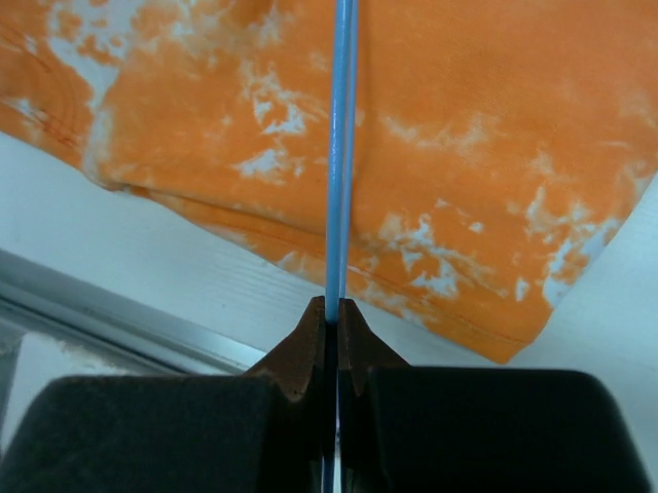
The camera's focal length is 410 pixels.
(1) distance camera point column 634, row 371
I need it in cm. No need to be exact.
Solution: ~20cm
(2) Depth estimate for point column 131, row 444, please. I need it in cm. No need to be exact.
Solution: ~3cm
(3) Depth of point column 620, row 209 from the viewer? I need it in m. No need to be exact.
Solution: ~0.18m
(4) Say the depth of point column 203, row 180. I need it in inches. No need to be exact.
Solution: ~8in
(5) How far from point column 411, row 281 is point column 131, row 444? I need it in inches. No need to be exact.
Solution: ~7in
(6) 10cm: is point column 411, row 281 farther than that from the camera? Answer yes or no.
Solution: yes
